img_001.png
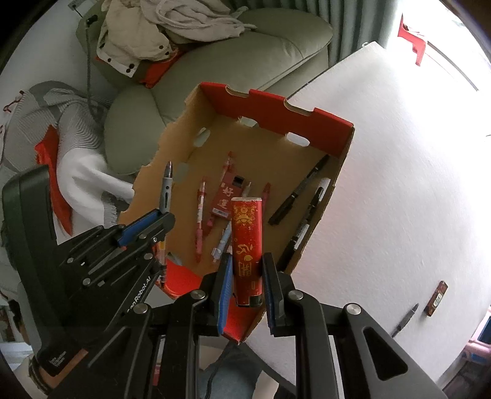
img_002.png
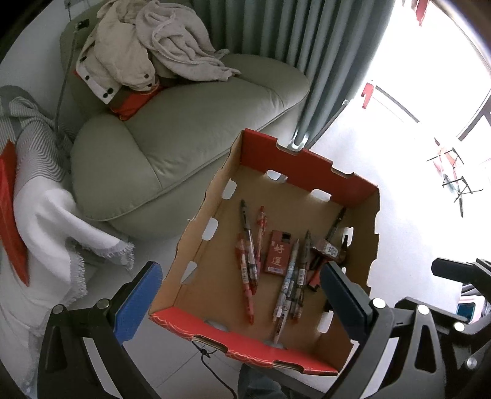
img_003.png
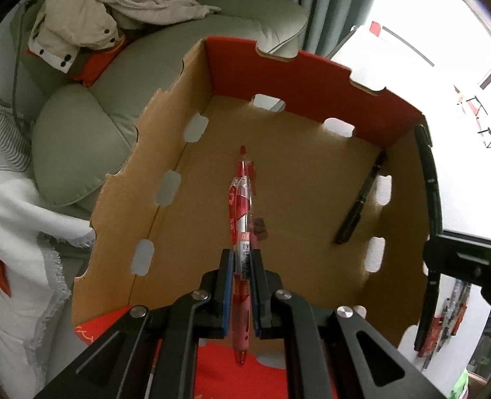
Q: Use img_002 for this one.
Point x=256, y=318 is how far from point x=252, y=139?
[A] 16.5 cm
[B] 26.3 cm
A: [B] 26.3 cm
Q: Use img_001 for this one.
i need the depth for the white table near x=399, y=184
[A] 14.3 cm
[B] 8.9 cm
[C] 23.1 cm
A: [C] 23.1 cm
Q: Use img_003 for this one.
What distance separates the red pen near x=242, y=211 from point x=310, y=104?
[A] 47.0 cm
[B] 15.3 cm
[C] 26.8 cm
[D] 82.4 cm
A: [B] 15.3 cm
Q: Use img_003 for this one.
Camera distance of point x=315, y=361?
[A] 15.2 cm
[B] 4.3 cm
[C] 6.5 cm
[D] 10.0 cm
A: [B] 4.3 cm
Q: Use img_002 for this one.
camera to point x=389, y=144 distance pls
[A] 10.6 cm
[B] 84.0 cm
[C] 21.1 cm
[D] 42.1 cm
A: [D] 42.1 cm
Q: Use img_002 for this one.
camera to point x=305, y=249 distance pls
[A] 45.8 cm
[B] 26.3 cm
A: [B] 26.3 cm
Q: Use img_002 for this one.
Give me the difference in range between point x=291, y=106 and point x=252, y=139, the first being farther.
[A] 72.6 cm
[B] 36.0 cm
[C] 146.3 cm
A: [B] 36.0 cm
